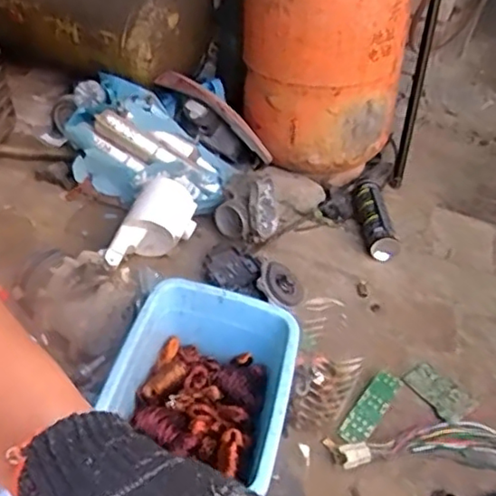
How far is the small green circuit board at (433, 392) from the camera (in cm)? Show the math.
Edges: (412, 367), (462, 419)
True span ≈ 10.5 cm
Span in the image = √((462 - 412)² + (419 - 367)²) = 72 px
Focal length ≈ 600 px
Depth = focal length × true span / span in the image = 600 × 10.5 / 72 = 87.5 cm
